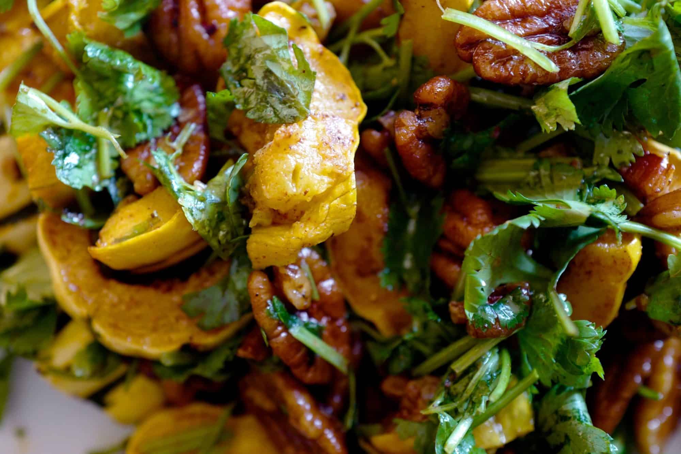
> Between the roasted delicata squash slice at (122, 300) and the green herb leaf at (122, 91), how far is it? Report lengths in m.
The 3D distance between the green herb leaf at (122, 91) and the roasted delicata squash slice at (122, 300) comes to 0.052 m.
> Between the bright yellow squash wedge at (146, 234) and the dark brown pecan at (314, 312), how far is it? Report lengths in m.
The 3D distance between the dark brown pecan at (314, 312) and the bright yellow squash wedge at (146, 234) comes to 0.046 m.
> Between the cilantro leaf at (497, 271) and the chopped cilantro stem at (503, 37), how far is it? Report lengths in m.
The 3D distance between the chopped cilantro stem at (503, 37) and the cilantro leaf at (497, 271) comes to 0.053 m.
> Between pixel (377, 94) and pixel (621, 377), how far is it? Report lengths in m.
The 3D distance between pixel (621, 377) and pixel (377, 94) comes to 0.103 m.
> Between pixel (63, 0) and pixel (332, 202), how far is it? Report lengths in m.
The 3D distance between pixel (332, 202) and pixel (63, 0) comes to 0.089 m.
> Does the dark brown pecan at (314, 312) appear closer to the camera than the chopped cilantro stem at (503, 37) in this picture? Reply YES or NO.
NO
